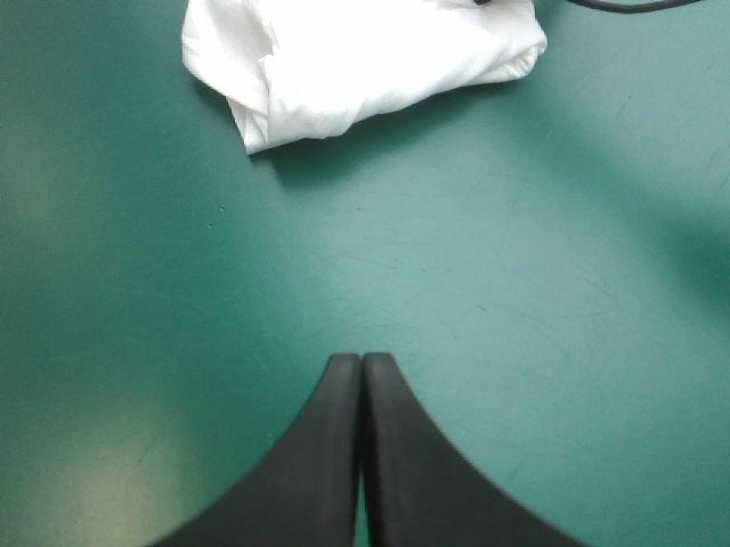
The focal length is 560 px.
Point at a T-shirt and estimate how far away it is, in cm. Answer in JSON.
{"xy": [353, 64], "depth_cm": 35.2}
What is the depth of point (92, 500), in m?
0.326
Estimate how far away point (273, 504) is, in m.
0.066
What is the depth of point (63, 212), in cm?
36.8
